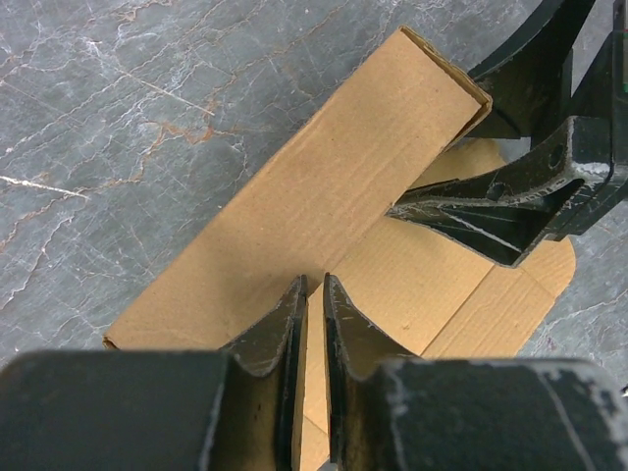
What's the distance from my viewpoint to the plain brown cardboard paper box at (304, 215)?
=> 15.4 centimetres
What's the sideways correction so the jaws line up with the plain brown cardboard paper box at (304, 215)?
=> 0.4 centimetres left
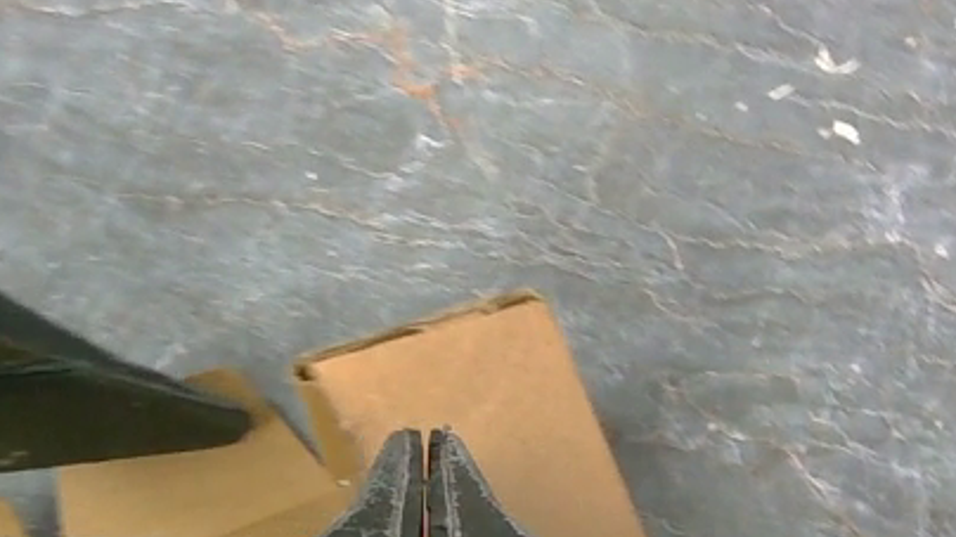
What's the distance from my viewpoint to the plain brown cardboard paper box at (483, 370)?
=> 17.8 centimetres
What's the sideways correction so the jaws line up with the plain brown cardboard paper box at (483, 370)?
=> 1.2 centimetres right
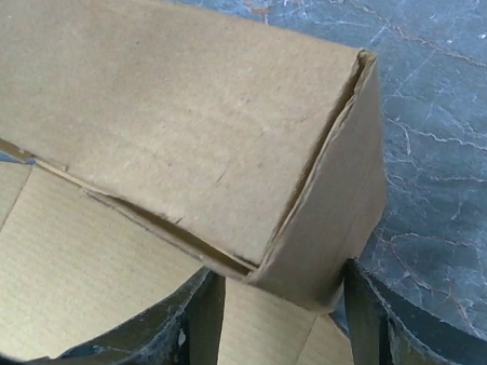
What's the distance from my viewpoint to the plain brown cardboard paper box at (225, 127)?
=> 9.1 centimetres
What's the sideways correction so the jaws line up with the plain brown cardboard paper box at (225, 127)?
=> 1.2 centimetres left
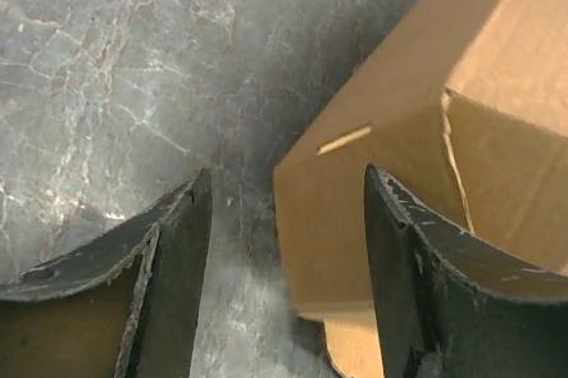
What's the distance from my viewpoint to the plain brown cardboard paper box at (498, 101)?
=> 13.2 centimetres
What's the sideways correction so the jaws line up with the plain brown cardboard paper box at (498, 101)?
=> 5.6 centimetres right
